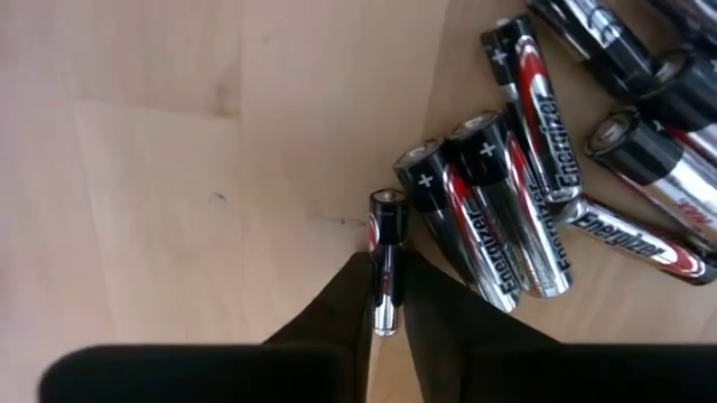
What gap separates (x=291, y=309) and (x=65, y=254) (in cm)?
6.4

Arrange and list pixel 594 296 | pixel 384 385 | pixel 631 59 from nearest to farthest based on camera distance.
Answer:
pixel 631 59, pixel 594 296, pixel 384 385

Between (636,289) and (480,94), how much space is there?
6.1 centimetres

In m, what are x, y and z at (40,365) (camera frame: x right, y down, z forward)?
(-0.107, 0.053, 0.120)

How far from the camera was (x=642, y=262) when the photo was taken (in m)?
0.081

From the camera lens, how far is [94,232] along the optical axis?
94mm

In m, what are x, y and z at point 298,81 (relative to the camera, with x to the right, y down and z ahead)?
(-0.013, -0.025, 0.073)

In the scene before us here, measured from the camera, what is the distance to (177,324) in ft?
0.348

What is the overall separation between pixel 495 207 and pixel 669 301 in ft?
0.174

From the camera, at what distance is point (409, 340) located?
9.9 cm

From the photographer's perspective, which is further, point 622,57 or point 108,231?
point 108,231

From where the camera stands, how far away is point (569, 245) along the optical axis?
0.269 feet

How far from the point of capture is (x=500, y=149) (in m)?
0.068

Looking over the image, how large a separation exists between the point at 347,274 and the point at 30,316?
10.2 centimetres

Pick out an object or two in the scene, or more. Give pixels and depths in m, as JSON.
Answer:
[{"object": "thin battery", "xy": [384, 263], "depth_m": 0.085}]

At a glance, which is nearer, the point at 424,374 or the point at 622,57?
the point at 622,57

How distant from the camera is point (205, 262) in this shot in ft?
0.313

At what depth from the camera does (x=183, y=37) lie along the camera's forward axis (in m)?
0.072
